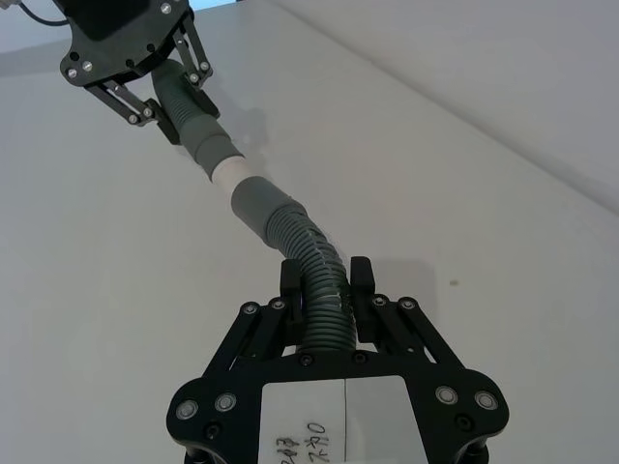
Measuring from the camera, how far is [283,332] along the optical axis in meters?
0.149

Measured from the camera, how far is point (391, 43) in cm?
40.0

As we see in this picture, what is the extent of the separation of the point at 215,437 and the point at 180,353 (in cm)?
16.0

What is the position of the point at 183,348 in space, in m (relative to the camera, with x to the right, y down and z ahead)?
(-0.082, 0.075, 0.243)

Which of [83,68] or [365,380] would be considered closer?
[365,380]

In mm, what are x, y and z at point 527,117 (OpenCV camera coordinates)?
(174, -92, 303)

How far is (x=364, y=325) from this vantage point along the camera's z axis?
152 millimetres

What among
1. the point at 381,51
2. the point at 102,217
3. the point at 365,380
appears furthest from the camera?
the point at 381,51

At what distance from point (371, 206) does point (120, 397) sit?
0.215m

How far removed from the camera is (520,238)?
0.269m

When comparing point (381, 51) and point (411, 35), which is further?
point (381, 51)

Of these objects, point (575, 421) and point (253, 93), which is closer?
point (575, 421)

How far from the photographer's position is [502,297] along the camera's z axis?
24.3 centimetres

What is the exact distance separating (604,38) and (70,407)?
0.396 metres

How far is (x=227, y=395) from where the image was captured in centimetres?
10.6

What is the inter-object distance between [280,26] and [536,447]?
0.520 metres

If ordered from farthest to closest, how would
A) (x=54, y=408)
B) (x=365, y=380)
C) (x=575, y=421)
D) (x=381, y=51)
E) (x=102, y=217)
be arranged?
(x=381, y=51), (x=102, y=217), (x=54, y=408), (x=575, y=421), (x=365, y=380)

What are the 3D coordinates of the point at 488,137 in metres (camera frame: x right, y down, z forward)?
(0.158, -0.084, 0.336)

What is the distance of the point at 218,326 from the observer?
25.0cm

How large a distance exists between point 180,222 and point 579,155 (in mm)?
313

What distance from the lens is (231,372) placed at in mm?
113

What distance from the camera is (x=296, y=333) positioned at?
0.495ft

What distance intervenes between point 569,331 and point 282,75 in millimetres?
363
